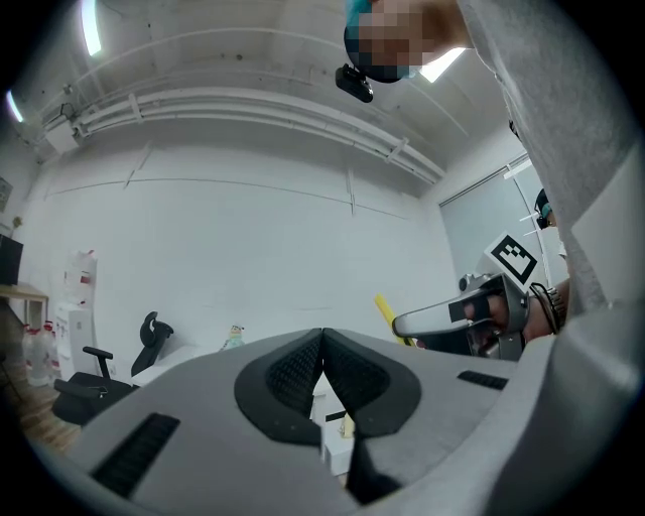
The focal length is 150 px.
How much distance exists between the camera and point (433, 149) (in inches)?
67.24

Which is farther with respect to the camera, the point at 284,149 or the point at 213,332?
the point at 284,149

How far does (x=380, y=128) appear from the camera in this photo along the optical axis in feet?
5.357

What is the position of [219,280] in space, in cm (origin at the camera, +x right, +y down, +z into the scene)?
(-76.3, 18.2, 100.0)

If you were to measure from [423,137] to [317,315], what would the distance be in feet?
9.118

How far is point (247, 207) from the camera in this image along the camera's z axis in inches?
47.54

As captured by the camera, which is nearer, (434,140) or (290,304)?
(290,304)

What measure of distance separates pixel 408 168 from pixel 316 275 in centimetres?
176.7

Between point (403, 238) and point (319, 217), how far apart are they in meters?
1.078

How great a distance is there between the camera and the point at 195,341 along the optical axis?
2.700 ft

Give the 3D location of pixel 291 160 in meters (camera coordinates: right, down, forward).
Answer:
(-0.327, -1.046, 1.483)

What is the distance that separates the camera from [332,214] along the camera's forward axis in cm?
146.4

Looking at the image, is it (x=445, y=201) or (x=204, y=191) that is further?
(x=445, y=201)

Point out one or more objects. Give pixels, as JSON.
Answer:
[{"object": "yellow strip", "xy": [383, 308]}]

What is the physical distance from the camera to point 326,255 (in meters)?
1.332

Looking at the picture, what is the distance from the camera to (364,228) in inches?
61.03

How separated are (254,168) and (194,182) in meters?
0.600

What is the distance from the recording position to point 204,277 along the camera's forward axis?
0.967 m
